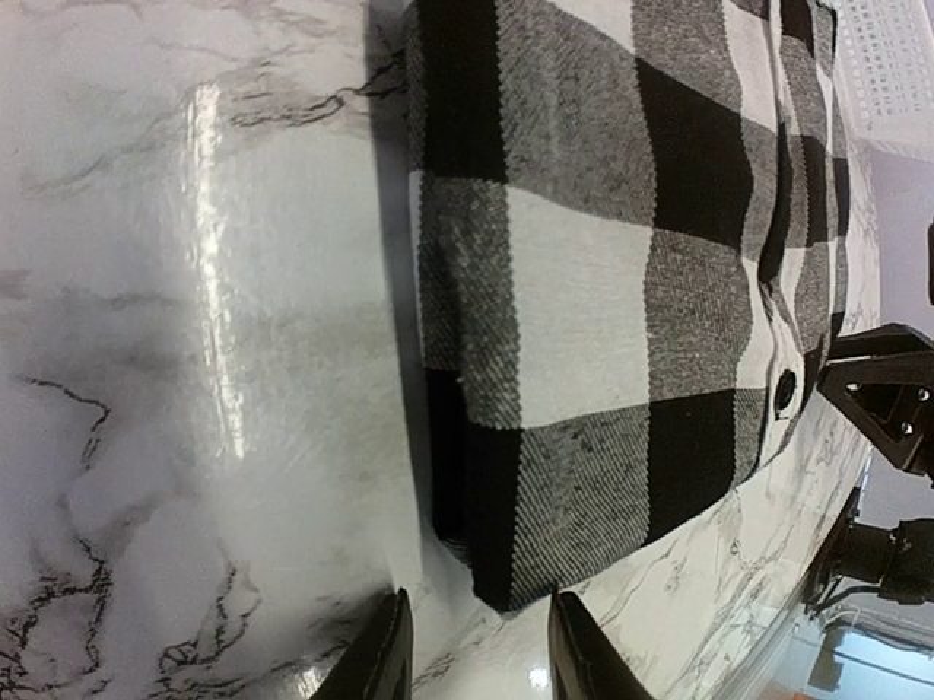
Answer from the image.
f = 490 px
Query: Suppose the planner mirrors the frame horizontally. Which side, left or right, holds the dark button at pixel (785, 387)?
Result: Left
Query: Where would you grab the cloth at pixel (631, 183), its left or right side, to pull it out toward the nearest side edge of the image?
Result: Right
